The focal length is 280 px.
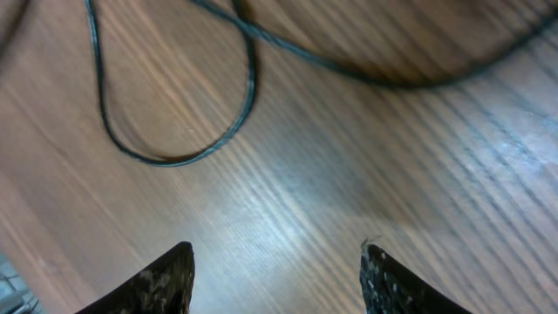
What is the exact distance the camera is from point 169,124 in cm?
19.3

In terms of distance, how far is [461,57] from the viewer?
11.7 centimetres

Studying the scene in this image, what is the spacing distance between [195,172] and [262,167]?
5.3cm

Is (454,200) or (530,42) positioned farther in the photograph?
(454,200)

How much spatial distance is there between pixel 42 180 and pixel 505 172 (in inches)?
14.80

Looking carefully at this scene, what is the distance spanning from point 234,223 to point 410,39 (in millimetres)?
149

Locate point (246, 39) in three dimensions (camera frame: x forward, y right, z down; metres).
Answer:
(0.153, -0.018, -0.064)

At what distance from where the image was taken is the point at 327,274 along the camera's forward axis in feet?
0.578

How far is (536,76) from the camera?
109 millimetres

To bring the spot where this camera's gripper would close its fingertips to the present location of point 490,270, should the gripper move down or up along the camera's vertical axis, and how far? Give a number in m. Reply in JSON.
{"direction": "down", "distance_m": 0.021}

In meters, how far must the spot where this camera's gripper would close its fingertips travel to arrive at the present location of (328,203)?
0.073

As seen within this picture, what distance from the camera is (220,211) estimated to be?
197 millimetres

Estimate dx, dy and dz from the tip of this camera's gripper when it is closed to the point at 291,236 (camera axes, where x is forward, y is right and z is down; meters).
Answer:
(0.083, 0.008, 0.016)

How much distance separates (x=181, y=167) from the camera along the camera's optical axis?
0.200 m

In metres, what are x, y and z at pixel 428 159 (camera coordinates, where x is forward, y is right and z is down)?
(0.134, 0.070, 0.001)

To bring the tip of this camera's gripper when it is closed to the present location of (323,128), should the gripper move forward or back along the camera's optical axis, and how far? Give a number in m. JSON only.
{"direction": "forward", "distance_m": 0.055}

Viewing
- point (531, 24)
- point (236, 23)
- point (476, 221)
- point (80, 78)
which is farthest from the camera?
point (80, 78)

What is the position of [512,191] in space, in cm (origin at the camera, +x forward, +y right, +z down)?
(12.3, 10.2, 1.5)

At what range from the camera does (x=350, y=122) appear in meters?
0.143

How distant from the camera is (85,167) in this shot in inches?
9.74

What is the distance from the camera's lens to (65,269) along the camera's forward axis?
31.9 centimetres

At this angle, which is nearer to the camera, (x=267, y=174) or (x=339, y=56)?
(x=339, y=56)

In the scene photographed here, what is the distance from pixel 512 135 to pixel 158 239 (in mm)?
243

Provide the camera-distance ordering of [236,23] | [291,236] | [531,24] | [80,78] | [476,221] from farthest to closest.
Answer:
1. [80,78]
2. [291,236]
3. [236,23]
4. [476,221]
5. [531,24]

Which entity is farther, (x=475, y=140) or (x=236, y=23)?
(x=236, y=23)

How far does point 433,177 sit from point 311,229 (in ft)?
0.242

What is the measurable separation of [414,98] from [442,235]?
0.229 feet
